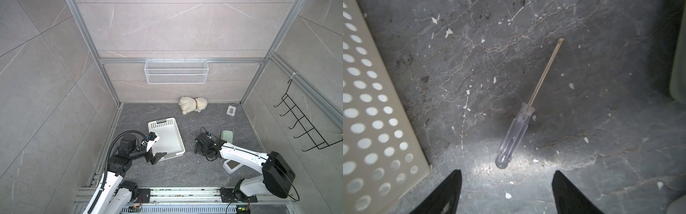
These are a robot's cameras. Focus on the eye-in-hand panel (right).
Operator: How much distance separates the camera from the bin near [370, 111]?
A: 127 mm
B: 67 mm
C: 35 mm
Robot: A
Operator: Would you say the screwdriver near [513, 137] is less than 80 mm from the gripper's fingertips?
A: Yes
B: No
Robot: A
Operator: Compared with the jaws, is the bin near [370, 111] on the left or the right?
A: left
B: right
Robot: A
